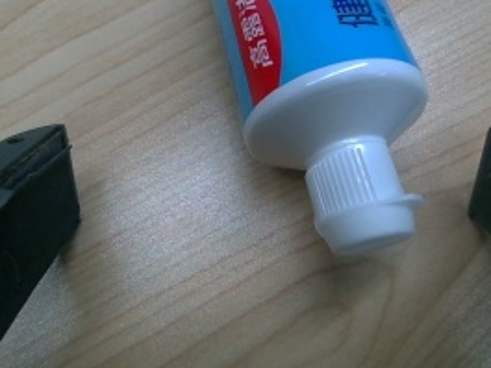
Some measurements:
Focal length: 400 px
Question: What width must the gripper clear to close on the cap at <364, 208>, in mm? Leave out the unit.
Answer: 16

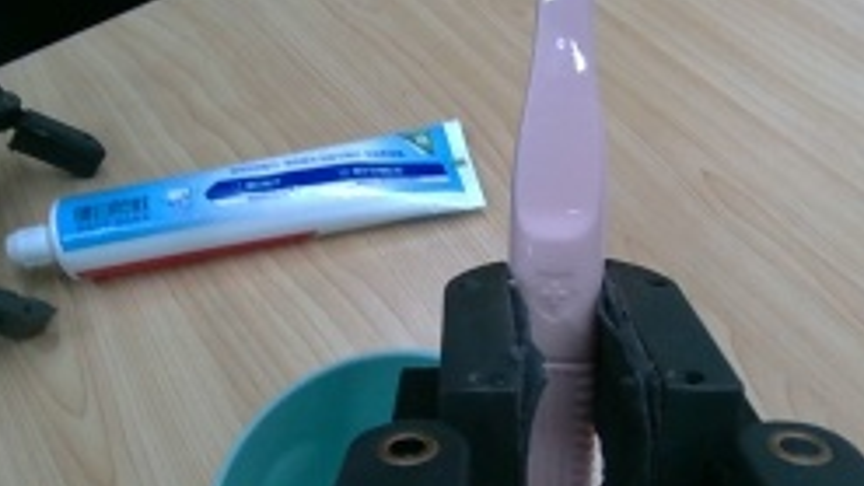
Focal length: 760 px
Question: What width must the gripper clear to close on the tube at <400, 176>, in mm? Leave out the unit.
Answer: 37

